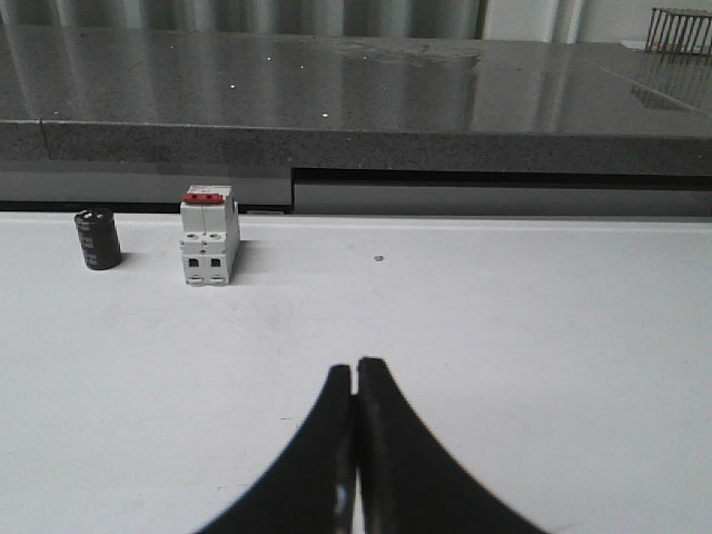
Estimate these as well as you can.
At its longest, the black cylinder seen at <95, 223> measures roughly 0.05 m.
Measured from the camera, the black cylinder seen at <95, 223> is 0.45 m away.
